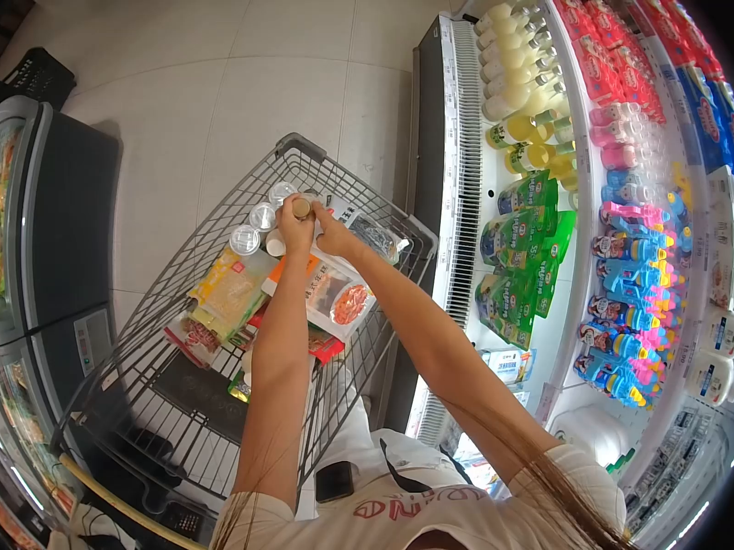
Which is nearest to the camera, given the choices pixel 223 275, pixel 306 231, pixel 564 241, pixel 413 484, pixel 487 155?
pixel 413 484

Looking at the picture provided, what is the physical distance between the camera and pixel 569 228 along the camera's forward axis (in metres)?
0.70

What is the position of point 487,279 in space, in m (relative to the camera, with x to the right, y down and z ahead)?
(0.370, 0.013, 0.809)

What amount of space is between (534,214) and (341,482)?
0.79 metres

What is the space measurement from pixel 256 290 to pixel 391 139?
0.94 metres

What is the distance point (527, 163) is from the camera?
71.2 centimetres

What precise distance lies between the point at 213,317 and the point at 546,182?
93.1 centimetres

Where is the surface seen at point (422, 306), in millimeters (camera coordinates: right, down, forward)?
(69, 39, 345)

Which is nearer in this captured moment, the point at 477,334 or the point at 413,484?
the point at 413,484

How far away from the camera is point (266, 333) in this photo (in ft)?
1.18

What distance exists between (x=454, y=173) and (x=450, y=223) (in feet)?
0.52

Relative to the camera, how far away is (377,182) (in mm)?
1219

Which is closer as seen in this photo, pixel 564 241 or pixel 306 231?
pixel 306 231

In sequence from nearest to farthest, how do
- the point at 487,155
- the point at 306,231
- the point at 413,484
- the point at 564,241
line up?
the point at 413,484, the point at 306,231, the point at 564,241, the point at 487,155

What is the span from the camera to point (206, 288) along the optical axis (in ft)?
1.90

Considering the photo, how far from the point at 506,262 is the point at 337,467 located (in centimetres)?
65.1

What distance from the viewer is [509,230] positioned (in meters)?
0.71

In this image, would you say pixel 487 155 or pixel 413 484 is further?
pixel 487 155

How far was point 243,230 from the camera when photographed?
0.58 metres

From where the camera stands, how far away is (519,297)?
0.66 metres

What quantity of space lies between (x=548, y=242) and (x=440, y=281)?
1.193 feet

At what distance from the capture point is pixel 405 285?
1.236ft

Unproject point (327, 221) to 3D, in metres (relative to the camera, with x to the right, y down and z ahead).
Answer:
(-0.073, -0.099, 0.516)
